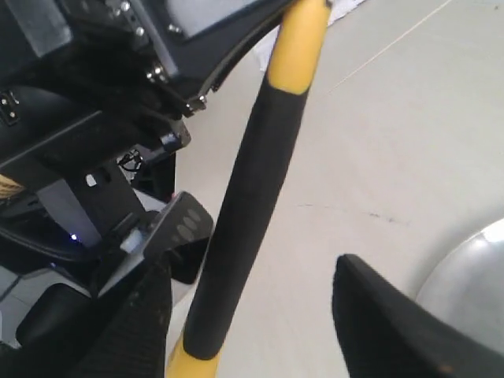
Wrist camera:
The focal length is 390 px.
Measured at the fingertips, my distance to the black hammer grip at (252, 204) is 2.4 centimeters.
